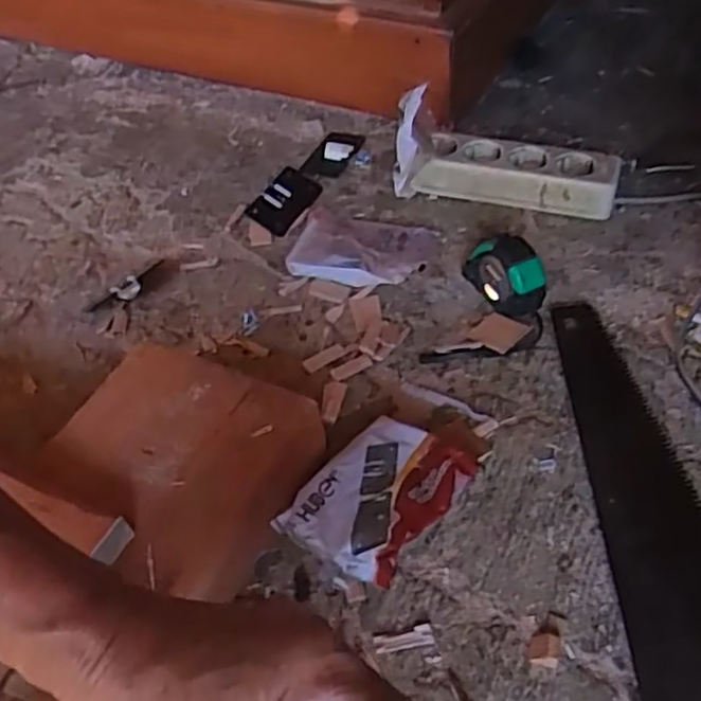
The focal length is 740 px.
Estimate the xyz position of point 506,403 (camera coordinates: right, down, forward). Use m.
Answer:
(0.120, 0.041, 0.571)

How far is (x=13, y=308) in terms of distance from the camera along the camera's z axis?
69.8cm

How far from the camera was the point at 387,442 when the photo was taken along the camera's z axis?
53.7cm

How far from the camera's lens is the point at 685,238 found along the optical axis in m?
0.68

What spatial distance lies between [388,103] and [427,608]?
2.009 feet

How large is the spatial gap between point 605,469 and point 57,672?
0.39 meters

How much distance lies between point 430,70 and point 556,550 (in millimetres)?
530

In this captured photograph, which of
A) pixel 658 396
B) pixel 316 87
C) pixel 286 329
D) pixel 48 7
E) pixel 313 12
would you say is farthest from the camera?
pixel 48 7

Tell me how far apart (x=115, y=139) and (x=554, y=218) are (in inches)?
20.01

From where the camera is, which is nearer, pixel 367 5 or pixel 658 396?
pixel 658 396

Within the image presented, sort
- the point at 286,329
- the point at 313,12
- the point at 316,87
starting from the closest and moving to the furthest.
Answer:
the point at 286,329 → the point at 313,12 → the point at 316,87

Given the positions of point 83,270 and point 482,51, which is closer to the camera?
point 83,270

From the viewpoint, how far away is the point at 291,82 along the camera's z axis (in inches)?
36.48

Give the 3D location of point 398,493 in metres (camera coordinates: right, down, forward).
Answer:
(0.033, 0.098, 0.505)

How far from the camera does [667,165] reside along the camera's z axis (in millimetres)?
748

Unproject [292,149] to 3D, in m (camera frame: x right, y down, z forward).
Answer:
(-0.064, -0.224, 0.825)

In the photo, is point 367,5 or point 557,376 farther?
point 367,5

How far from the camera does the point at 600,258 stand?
0.68 metres

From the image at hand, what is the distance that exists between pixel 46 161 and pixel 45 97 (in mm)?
167

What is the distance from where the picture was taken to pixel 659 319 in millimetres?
624

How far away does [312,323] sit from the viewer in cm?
64.5

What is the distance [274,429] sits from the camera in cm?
49.8

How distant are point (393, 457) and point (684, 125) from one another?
516 millimetres
